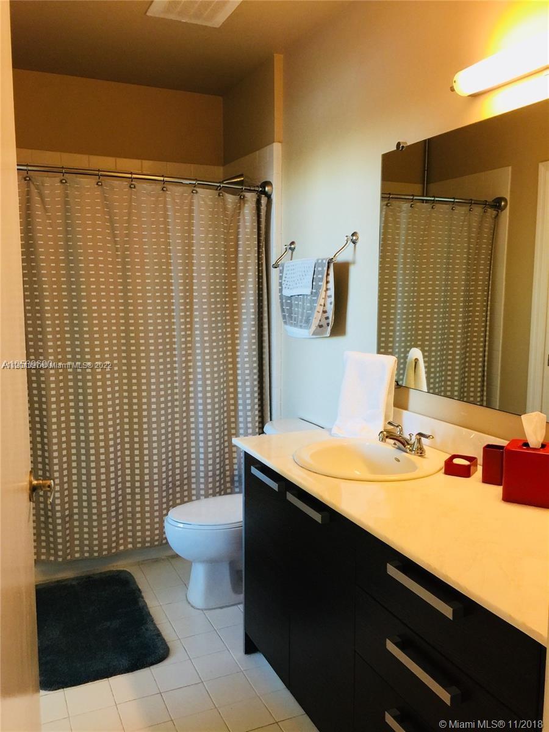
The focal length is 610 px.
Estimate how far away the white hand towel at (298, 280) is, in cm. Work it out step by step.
Endpoints: (298, 259), (298, 295)
Real size: about 16.6 cm
Apparent size = 295 - 259 = 36 px
Distance from the camera = focal length * real size / apparent size = 610 * 16.6 / 36 = 281.3 cm
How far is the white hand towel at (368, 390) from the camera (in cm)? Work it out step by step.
Endpoints: (373, 353), (358, 439)
Real size: about 33.9 cm
Apparent size = sqrt((373 - 358)^2 + (439 - 353)^2) = 87 px
Distance from the camera = focal length * real size / apparent size = 610 * 33.9 / 87 = 237.7 cm
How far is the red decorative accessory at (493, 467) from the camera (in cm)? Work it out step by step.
Endpoints: (494, 444), (491, 485)
Real size: about 12.0 cm
Apparent size = sqrt((494 - 491)^2 + (485 - 444)^2) = 41 px
Distance from the camera = focal length * real size / apparent size = 610 * 12.0 / 41 = 178.5 cm
